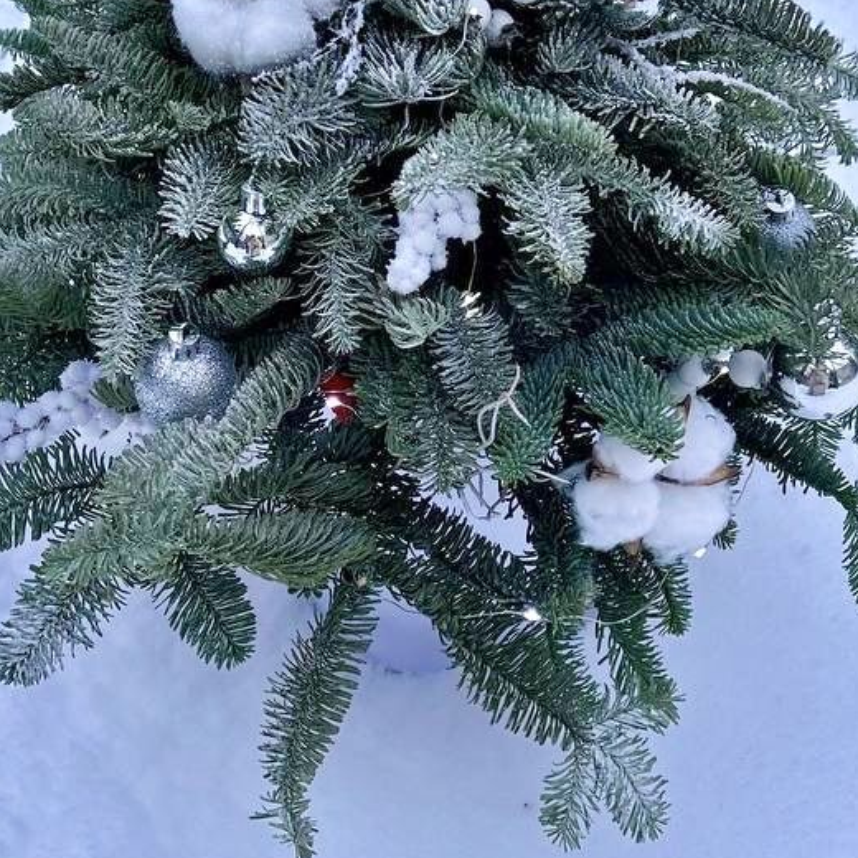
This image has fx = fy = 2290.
* **the spot at (563, 216) depth estimate:** 797 mm
* **3D dist the white berry cluster at (28, 424) to the green foliage at (386, 137):** 223 mm
* **the silver ball ornament at (185, 377) depth (from camera):** 853 mm
* **camera-to-green foliage at (386, 137) distance:** 844 mm
* **the white berry cluster at (28, 424) observed depth:** 955 mm
* **the spot at (284, 560) to the silver ball ornament at (185, 377) straight line:** 79 mm
* **camera depth of the spot at (523, 299):** 844 mm
